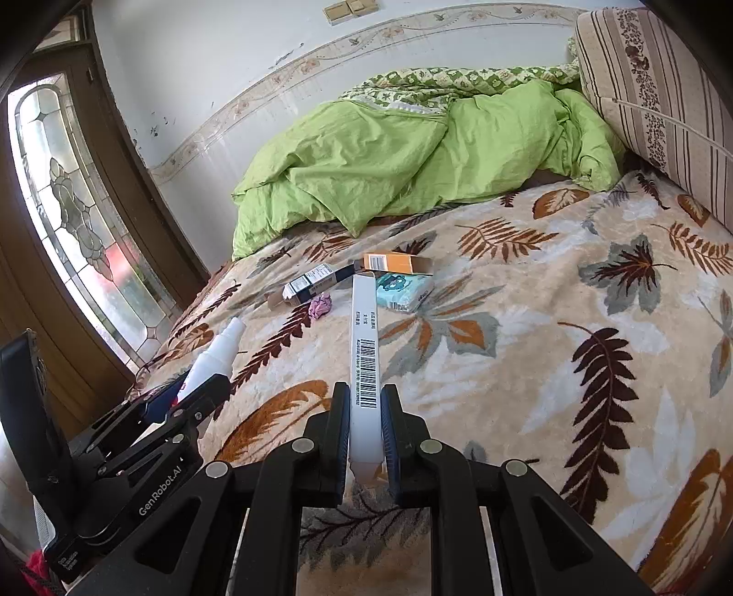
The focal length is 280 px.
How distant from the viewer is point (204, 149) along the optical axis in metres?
0.861

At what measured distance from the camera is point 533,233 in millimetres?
347

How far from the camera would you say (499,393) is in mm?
196

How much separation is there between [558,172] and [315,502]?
72.9 cm

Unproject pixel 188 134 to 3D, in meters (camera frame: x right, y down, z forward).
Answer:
(-0.715, -0.753, 0.815)

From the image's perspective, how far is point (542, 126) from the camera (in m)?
0.397

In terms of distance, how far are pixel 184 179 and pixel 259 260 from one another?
713mm

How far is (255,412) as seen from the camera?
0.920 feet

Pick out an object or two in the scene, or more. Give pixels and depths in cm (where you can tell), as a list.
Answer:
- stained-glass door (78, 220)
- flat white medicine box (365, 349): 12.7 cm

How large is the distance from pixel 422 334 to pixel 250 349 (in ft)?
0.829

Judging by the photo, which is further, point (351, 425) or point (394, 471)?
point (351, 425)

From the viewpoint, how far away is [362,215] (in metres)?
0.563

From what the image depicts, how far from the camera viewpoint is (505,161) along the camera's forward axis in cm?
45.6

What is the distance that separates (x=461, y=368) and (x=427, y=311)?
0.316ft

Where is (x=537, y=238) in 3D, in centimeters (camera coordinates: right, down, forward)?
(25.0, -11.1, 33.3)

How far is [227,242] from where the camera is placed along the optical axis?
112.0 centimetres

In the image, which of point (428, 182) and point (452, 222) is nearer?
point (452, 222)

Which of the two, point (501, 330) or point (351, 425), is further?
point (501, 330)
